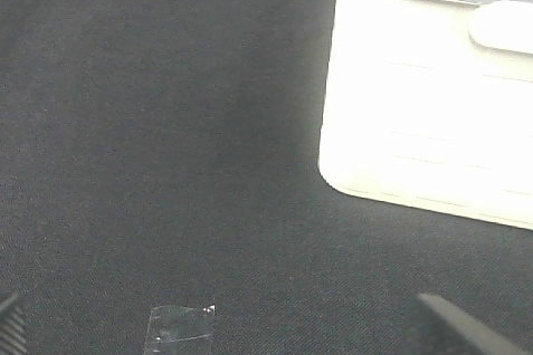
* **the white bin at 449,87 fingertip range (inches):** 10.8
